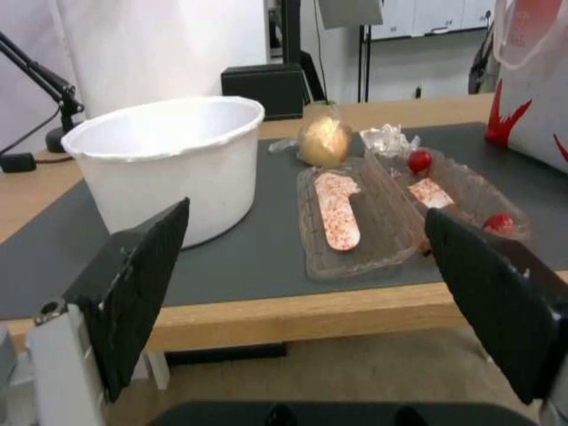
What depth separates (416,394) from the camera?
1.04 meters

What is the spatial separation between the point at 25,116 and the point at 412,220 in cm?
98.1

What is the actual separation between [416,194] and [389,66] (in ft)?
9.35

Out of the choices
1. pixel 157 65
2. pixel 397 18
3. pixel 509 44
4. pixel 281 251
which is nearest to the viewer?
pixel 281 251

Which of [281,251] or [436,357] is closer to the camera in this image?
[281,251]

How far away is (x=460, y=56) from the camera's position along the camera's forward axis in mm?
2889

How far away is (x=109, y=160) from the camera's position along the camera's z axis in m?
0.25

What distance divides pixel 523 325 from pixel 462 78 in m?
3.57

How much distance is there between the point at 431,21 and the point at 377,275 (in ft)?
9.77

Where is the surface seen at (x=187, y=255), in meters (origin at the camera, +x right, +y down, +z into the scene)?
(-0.103, 0.035, 0.312)

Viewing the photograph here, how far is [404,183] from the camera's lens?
398mm

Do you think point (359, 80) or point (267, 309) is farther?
point (359, 80)

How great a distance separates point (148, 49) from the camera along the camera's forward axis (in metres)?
0.81

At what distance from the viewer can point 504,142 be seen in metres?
0.48

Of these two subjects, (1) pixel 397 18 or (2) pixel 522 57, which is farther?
(1) pixel 397 18

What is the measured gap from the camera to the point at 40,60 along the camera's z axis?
765mm

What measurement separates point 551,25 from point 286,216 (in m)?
0.35

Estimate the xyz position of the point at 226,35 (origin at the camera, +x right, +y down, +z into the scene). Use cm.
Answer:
(-15.7, -36.9, 79.8)

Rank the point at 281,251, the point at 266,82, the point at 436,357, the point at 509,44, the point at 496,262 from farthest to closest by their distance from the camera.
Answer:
the point at 436,357, the point at 266,82, the point at 509,44, the point at 281,251, the point at 496,262

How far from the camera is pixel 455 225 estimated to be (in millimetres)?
102

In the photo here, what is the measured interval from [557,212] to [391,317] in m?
0.26

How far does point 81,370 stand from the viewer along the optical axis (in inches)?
2.35

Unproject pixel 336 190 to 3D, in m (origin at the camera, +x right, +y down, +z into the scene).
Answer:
(0.072, -0.022, 0.387)
